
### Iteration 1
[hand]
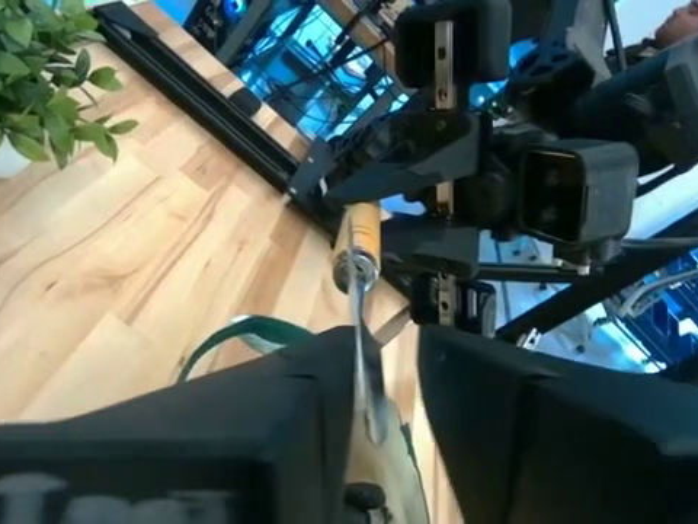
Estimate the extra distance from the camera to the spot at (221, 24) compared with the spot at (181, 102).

149.7 centimeters

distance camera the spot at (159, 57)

62.4 centimeters

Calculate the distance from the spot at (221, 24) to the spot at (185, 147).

183.2 centimeters


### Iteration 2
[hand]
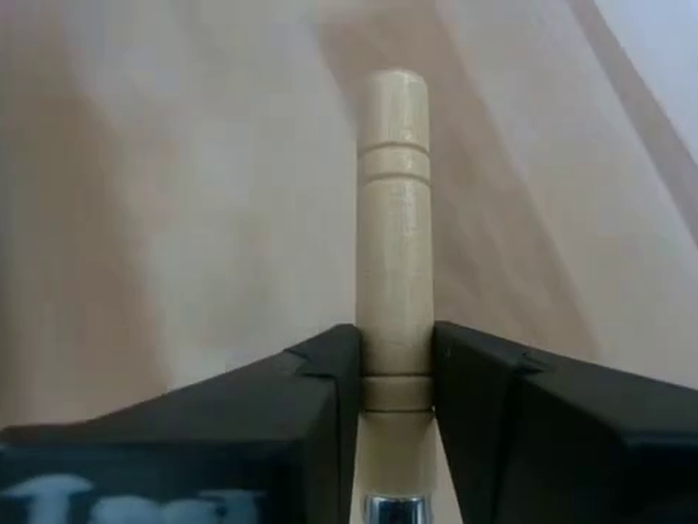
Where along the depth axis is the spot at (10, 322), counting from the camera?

16.1 centimeters

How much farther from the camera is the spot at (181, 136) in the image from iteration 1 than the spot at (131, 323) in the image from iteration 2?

42.1 centimeters

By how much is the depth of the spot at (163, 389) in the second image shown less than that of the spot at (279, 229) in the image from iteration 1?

45.8 centimeters

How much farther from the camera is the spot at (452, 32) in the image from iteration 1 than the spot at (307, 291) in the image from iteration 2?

7.3 centimeters

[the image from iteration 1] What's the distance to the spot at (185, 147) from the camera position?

57.4 centimeters

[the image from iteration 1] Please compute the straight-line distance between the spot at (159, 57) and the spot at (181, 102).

7.3 centimeters

